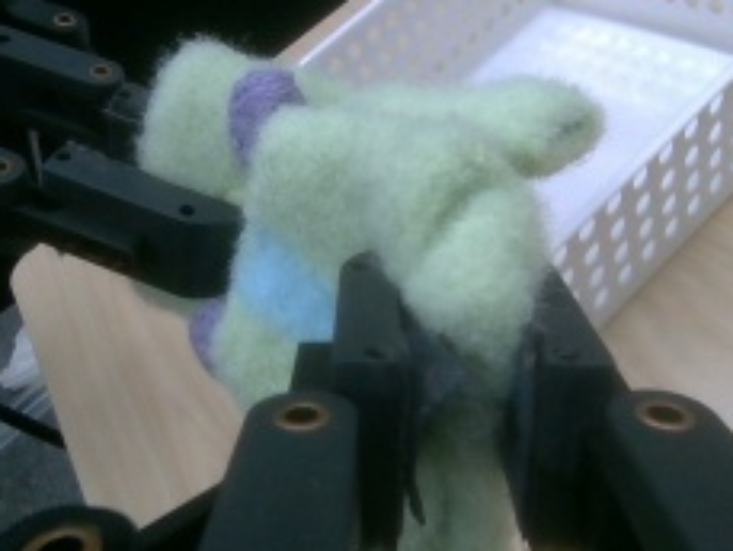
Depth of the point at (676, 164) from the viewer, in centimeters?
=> 26.4
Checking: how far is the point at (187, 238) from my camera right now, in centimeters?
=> 13.7
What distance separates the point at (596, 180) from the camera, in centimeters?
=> 35.5
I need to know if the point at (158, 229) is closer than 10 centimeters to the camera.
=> no
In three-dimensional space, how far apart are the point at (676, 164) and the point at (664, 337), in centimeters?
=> 7.4
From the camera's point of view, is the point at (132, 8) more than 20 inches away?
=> yes
